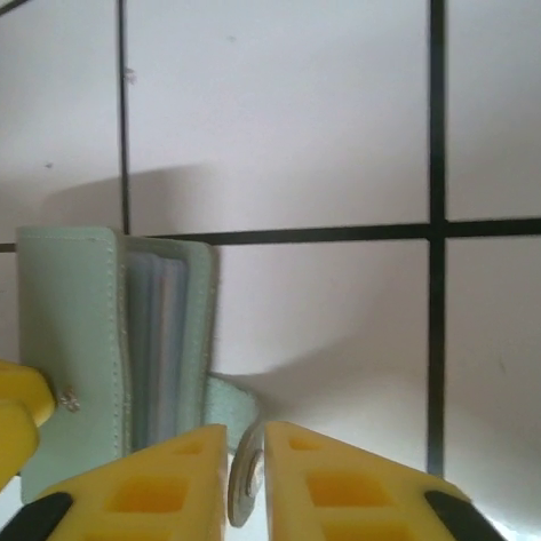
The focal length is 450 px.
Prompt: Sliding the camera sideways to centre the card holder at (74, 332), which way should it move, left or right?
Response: Left.

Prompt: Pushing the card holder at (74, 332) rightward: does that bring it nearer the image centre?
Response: Yes.

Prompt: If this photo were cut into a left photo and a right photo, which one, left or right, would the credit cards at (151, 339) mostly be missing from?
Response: Right.

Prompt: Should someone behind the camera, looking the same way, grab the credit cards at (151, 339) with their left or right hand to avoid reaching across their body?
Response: Left.

